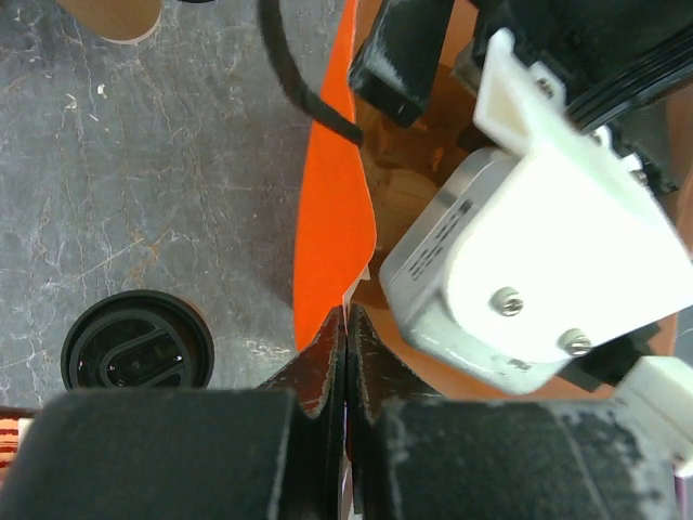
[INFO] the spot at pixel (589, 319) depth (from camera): 8cm
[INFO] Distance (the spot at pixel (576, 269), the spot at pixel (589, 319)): 1cm
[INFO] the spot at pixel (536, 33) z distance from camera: 10cm
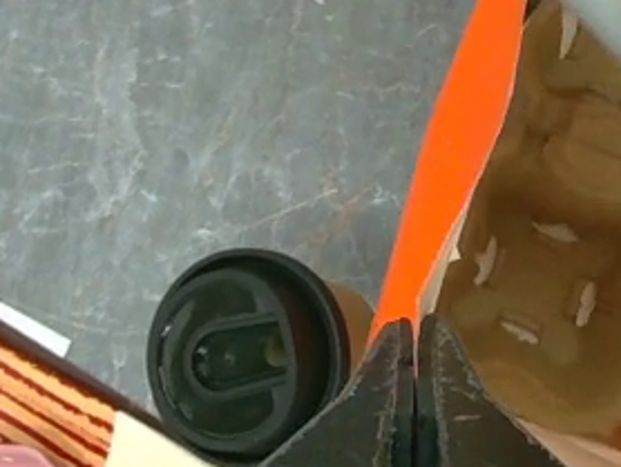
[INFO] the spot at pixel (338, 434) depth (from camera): 9cm
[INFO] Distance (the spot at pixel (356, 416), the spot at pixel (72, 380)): 43cm
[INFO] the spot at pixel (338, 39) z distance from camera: 46cm
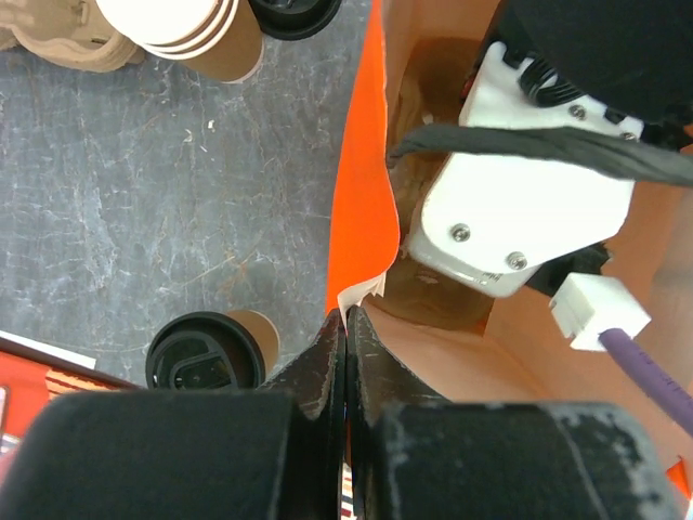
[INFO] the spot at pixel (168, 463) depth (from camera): 3cm
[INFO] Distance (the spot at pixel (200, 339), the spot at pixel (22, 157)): 30cm
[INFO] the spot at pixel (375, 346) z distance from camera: 11cm
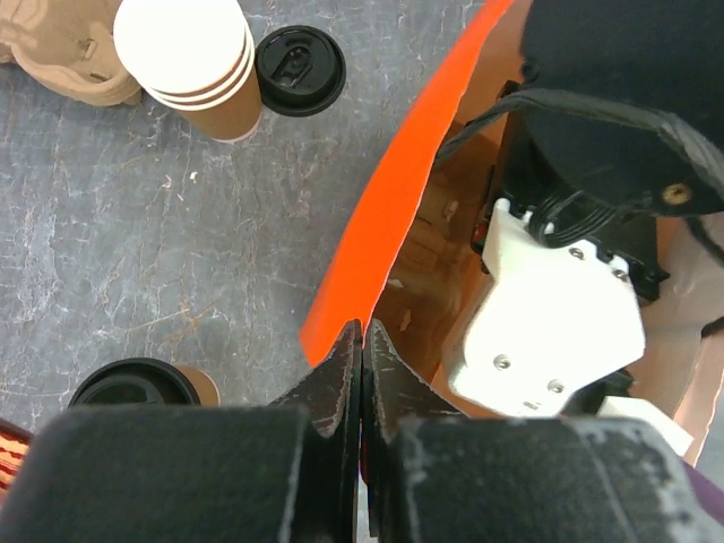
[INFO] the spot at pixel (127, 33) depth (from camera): 30cm
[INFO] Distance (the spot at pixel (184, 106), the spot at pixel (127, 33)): 6cm
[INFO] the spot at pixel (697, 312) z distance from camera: 16cm
